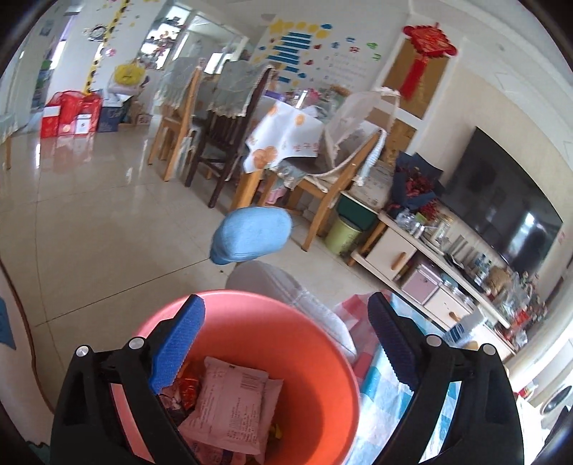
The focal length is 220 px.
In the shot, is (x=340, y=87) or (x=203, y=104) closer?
(x=203, y=104)

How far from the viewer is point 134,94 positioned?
1.778m

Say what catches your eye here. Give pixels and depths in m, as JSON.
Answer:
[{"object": "pink bin", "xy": [322, 386], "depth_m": 0.202}, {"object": "pale pink wrapper", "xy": [232, 404], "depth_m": 0.208}, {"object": "blue-checked tablecloth", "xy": [380, 393], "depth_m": 0.228}]

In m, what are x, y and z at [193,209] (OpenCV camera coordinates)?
(-0.586, -0.172, 1.270)

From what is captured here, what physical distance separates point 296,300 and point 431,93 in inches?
72.97

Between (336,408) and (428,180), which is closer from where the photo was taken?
(336,408)

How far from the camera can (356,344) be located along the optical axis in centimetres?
34.5

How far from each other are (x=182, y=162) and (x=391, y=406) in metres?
1.789

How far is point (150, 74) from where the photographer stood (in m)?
1.869

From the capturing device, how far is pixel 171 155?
4.360 ft

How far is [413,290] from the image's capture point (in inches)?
50.32

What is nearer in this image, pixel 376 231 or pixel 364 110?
pixel 364 110

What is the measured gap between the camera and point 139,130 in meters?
2.106

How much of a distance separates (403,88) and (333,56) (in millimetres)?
720

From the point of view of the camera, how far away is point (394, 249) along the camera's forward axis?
1338 millimetres

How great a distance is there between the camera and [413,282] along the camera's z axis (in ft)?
4.171

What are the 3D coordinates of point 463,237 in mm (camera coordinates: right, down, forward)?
(1367, 7, 1320)

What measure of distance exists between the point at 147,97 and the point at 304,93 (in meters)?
2.576
